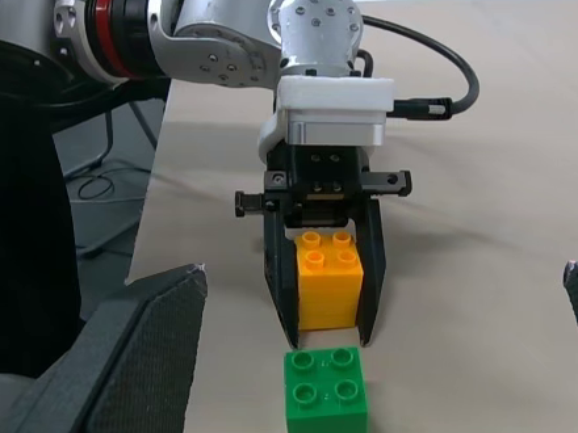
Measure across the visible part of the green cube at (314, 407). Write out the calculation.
Actual size: about 2.9 cm
Endpoints: (285, 409), (366, 404)
Size in the image = sqrt((366 - 285)^2 + (409 - 404)^2) = 81 px
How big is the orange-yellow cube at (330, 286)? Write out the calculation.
Actual size: about 4.6 cm
Endpoints: (328, 236), (332, 329)
Size in the image = sqrt((332 - 328)^2 + (329 - 236)^2) = 93 px
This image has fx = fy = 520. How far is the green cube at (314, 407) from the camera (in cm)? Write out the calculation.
Depth = focal length * actual size / size in the image = 520 * 2.9 / 81 = 18.6 cm
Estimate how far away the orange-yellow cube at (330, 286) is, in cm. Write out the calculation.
Depth = focal length * actual size / size in the image = 520 * 4.6 / 93 = 25.7 cm
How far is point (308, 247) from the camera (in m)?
0.250
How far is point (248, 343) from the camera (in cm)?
25.4
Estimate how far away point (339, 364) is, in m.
0.195
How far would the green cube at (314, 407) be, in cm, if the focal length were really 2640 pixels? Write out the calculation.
Depth = focal length * actual size / size in the image = 2640 * 2.9 / 81 = 94.5 cm
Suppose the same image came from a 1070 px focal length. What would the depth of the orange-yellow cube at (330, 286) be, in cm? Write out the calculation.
Depth = focal length * actual size / size in the image = 1070 * 4.6 / 93 = 52.9 cm
